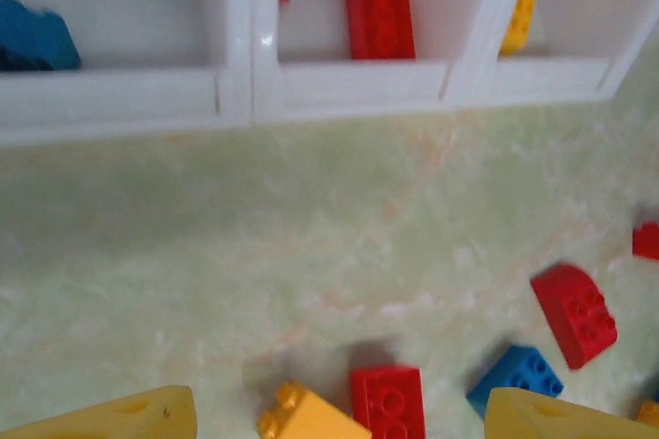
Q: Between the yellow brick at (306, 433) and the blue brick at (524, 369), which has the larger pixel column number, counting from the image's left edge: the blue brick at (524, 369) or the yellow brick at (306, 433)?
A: The blue brick
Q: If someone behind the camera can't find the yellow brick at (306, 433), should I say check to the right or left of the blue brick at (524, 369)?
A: Left
